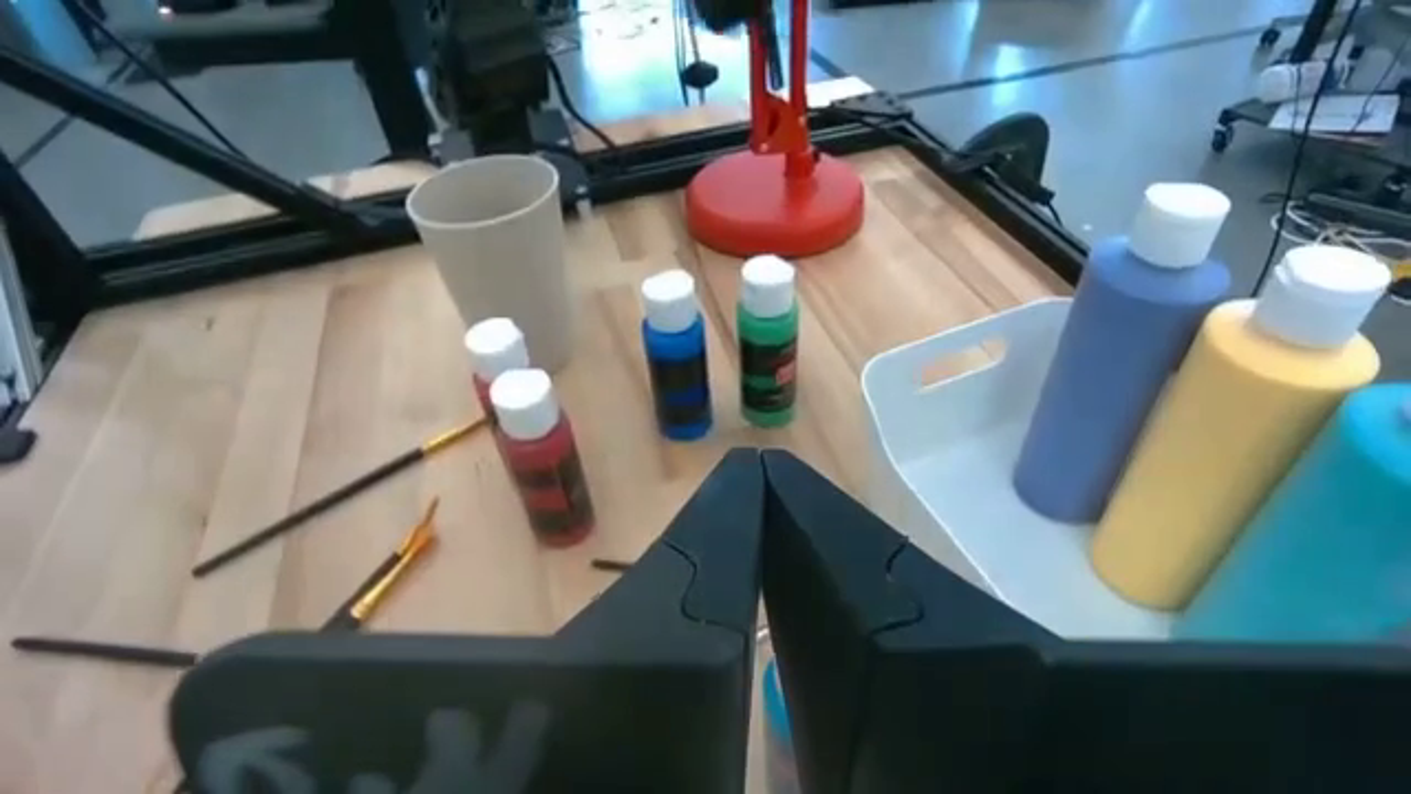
Which is narrower in reality: the blue-filled white-capped bottle at pixel (673,327) or the yellow bottle at pixel (1282,356)?

the blue-filled white-capped bottle

Tell me which way the yellow bottle at pixel (1282,356) should move sideways to be centred in the frame.

left

Which side of the image would the blue-filled white-capped bottle at pixel (673,327) move toward on its way to the blue bottle at pixel (1154,283), the left or the right?

right

If someone dragged the blue-filled white-capped bottle at pixel (673,327) to the yellow bottle at pixel (1282,356), would that drag bring the object closer to the camera or farther from it?

closer

